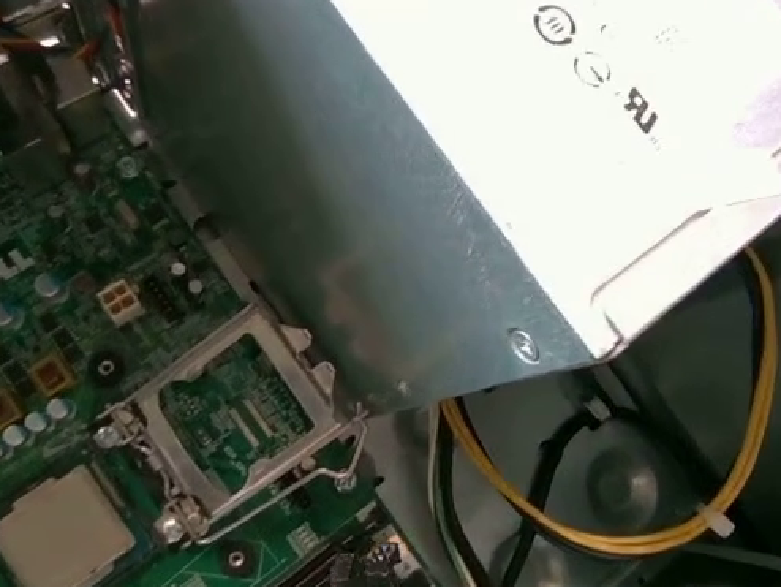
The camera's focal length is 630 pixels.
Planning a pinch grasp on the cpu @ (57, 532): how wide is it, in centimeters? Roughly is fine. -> 4cm
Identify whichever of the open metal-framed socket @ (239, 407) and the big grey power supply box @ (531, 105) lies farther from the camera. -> The open metal-framed socket
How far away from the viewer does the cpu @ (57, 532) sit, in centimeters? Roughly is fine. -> 19cm
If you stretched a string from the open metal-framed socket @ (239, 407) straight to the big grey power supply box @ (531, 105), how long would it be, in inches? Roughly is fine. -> 6in
